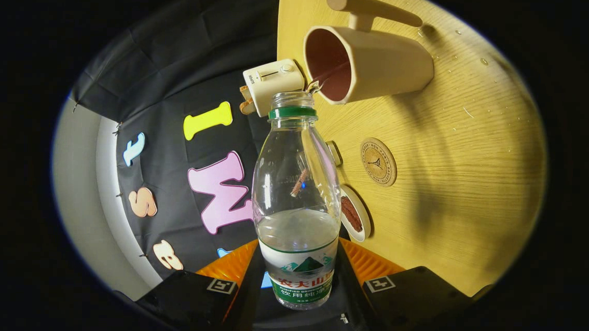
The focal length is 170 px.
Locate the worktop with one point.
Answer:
(459, 185)

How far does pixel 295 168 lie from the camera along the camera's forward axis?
0.096 metres

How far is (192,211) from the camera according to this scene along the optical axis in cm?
68.2

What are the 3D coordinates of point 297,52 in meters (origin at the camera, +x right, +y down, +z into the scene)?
(0.004, -0.430, 0.446)

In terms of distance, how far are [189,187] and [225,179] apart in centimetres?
21.3

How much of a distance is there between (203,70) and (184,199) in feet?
2.874

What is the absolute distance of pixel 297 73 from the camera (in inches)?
16.28

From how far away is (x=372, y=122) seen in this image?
0.275 meters

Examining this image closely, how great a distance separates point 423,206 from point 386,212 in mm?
119

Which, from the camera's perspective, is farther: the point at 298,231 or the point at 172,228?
the point at 172,228

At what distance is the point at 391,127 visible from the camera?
0.769 feet

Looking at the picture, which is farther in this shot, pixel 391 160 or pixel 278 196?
pixel 391 160

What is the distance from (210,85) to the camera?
84.9 centimetres

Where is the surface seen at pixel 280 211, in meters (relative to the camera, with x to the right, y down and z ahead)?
(-0.008, 0.030, 0.095)

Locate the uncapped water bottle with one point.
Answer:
(298, 201)

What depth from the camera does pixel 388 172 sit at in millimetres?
272

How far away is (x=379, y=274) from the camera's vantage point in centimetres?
7.3

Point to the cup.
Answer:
(368, 64)

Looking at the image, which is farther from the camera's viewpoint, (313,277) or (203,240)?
(203,240)

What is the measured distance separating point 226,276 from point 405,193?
29.1cm

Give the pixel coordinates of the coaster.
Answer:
(378,162)
